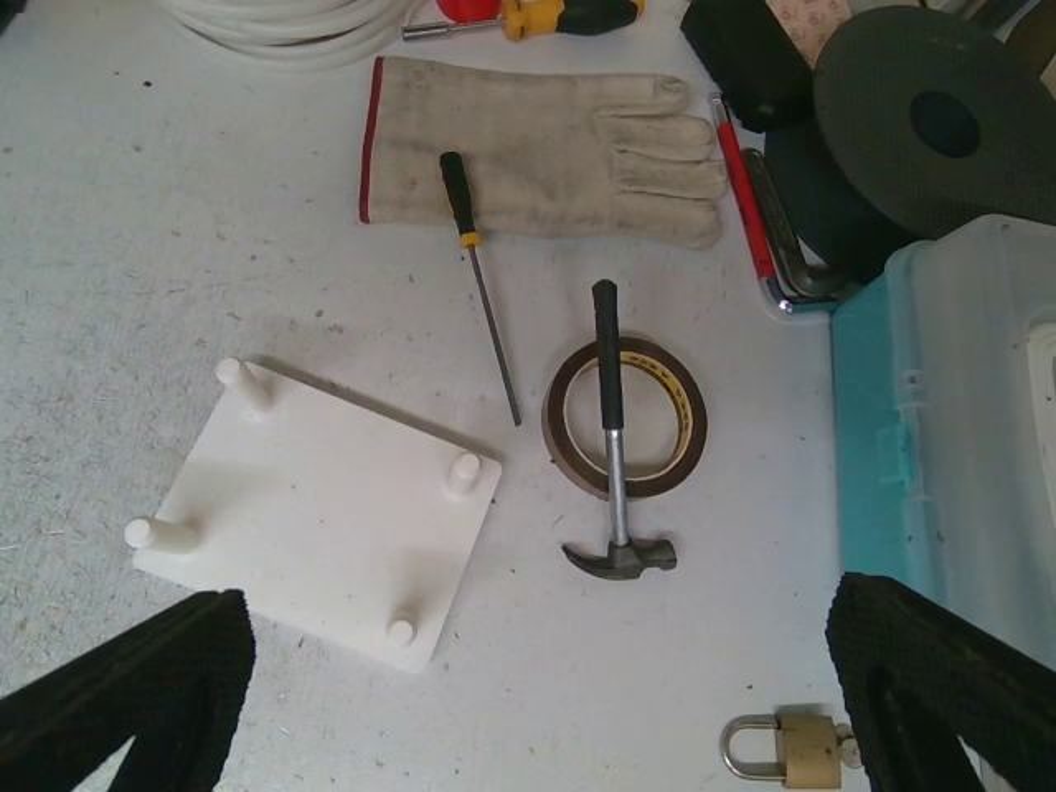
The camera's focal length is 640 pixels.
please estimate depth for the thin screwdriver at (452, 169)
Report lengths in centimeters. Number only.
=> 39.9
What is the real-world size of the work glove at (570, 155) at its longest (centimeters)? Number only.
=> 24.5
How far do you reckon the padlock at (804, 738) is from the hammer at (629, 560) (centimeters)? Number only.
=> 13.8
